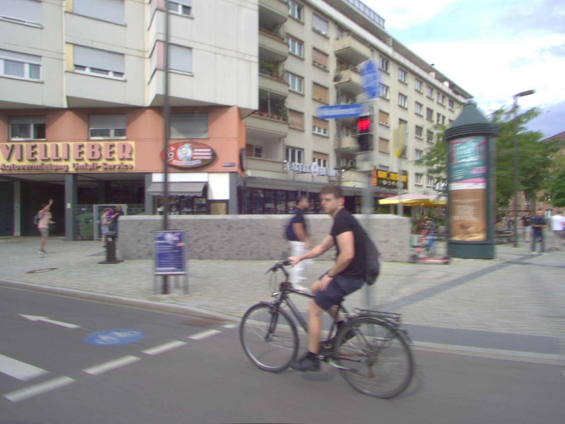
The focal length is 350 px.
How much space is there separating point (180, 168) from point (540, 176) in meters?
23.9

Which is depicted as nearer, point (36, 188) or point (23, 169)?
point (23, 169)

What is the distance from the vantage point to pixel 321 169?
29906mm

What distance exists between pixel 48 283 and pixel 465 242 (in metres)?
12.5

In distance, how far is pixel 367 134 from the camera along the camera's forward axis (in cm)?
541

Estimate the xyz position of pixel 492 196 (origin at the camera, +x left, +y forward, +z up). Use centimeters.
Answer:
(-696, 1206, 50)

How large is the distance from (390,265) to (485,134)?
1119 centimetres

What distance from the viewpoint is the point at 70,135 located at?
18190 mm

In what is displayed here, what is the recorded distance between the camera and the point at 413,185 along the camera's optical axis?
4244cm

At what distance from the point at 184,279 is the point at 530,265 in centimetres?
1083

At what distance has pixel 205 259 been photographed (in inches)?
439

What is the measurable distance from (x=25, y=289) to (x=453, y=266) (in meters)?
11.7

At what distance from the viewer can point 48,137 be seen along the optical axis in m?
22.5

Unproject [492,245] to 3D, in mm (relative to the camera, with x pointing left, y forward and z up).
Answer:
(-6970, 12029, -1087)

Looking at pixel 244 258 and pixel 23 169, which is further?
pixel 23 169

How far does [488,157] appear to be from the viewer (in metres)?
12.1

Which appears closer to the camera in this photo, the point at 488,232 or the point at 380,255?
the point at 380,255

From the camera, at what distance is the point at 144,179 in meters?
21.6

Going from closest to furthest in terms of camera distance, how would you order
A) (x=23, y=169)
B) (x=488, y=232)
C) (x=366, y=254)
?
(x=366, y=254), (x=488, y=232), (x=23, y=169)

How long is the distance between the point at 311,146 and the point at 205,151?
493 inches

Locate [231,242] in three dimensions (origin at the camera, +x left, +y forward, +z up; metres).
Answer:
(1.66, 11.16, -0.96)

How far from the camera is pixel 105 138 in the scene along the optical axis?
1837cm

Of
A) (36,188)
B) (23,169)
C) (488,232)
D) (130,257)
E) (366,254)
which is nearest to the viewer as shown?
(366,254)
